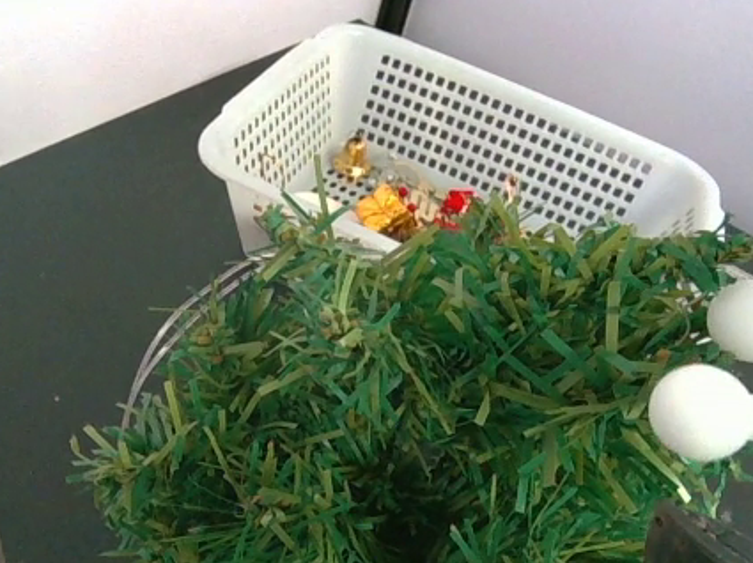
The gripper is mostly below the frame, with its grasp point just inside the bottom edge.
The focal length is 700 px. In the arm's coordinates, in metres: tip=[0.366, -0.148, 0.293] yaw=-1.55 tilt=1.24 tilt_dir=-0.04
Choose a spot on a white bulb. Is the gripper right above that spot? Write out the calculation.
White bulb: pixel (704, 415)
Going straight down, the gripper lands: below the image
Gap right in the image ~ 0.058 m
Gap up in the image ~ 0.022 m
Image right, in the arm's axes = (cos(yaw), sin(yaw)) = (cos(-1.55), sin(-1.55)) = (0.021, -1.000)
Image up, in the arm's axes = (-sin(yaw), cos(yaw)) = (1.000, 0.021)
Move = gap right * image right + gap up * image up = 0.058 * (0.021, -1.000) + 0.022 * (1.000, 0.021) = (0.023, -0.058) m
Goal = tip + move = (0.366, -0.148) + (0.023, -0.058) = (0.389, -0.206) m
Length of the move = sqrt(0.023**2 + (-0.058)**2) = 0.062 m
Lined up (within 0.02 m)? 0.062 >= 0.02, so no
